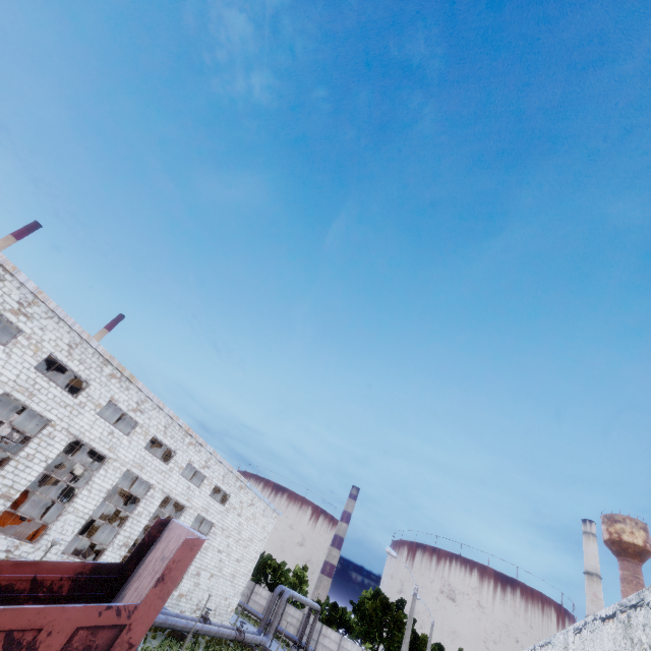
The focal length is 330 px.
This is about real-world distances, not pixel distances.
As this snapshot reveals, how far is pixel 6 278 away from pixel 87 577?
15.3 m

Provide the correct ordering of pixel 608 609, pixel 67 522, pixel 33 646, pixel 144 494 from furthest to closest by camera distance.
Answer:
pixel 144 494 → pixel 67 522 → pixel 608 609 → pixel 33 646

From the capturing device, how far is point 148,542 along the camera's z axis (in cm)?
804

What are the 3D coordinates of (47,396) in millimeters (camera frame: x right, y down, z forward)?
(-15024, 3818, 17578)

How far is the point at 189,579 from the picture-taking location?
90.6 ft

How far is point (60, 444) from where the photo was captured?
60.2 ft

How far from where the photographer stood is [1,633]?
451 centimetres

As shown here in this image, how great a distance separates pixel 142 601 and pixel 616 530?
9405 centimetres

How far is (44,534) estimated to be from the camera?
18.2 metres

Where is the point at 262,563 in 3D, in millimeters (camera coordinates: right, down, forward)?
(-10198, 38719, 53062)

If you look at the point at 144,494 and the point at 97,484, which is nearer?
the point at 97,484

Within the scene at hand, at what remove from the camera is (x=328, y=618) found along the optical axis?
146ft

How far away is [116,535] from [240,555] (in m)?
15.8

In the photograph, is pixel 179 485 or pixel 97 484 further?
pixel 179 485

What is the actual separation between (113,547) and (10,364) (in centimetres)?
1397

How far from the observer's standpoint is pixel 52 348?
17.6 m

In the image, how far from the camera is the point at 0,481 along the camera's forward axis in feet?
53.2

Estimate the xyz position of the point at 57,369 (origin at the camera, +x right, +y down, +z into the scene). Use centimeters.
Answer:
(-2428, 401, 2948)

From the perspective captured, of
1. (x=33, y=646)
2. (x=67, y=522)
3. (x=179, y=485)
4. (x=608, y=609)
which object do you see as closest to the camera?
(x=33, y=646)

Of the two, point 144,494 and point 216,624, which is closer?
point 144,494

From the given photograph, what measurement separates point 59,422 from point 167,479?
374 inches

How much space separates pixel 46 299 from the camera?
55.6ft

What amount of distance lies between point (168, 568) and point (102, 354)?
17622 millimetres
